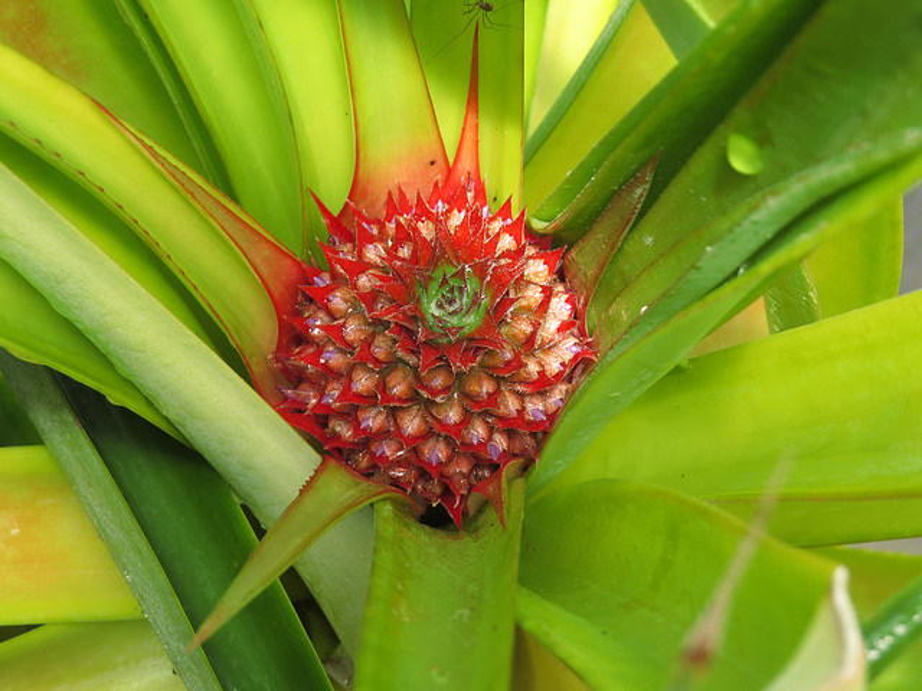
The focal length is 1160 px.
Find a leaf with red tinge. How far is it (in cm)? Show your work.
Location: (252, 249)
Endpoints: (100, 105), (278, 399)
Size in pixels = sqrt((278 - 100)^2 + (399 - 105)^2) = 344 px
Physical size: about 9.8 cm
Distance = focal length * physical size / size in pixels = 1160 * 9.8 / 344 = 33.0 cm
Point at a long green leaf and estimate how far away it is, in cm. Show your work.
Location: (296, 536)
Endpoints: (192, 642), (357, 474)
Size in pixels = sqrt((357 - 192)^2 + (642 - 474)^2) = 235 px
Physical size: about 5.5 cm
Distance = focal length * physical size / size in pixels = 1160 * 5.5 / 235 = 27.1 cm
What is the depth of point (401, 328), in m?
0.322
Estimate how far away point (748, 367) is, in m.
0.325
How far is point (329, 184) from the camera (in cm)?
37.2
